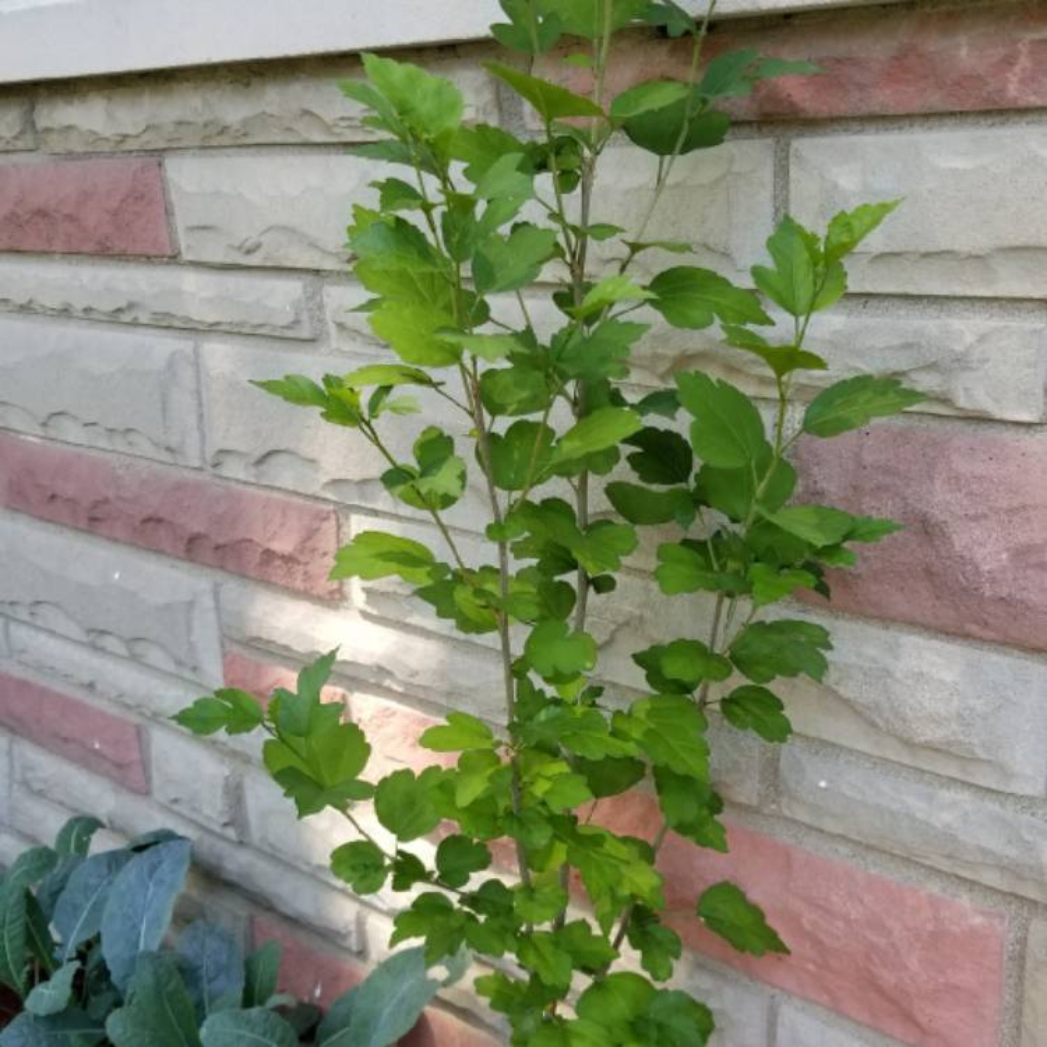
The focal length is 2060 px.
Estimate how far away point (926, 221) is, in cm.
132.8
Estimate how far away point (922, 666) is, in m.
1.40
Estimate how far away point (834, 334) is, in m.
1.38
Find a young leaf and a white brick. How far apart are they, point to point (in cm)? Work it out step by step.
Young leaf: pixel (857, 404), depth ≈ 128.4 cm
White brick: pixel (231, 105), depth ≈ 167.3 cm
Gap across the image ≈ 51.8 cm
Depth gap = 167.3 - 128.4 = 38.9 cm
Distance = √(gap across the image² + depth gap²) = √(51.8² + 38.9²) = 64.8 cm
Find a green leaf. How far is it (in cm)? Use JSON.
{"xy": [141, 908], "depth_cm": 181.2}
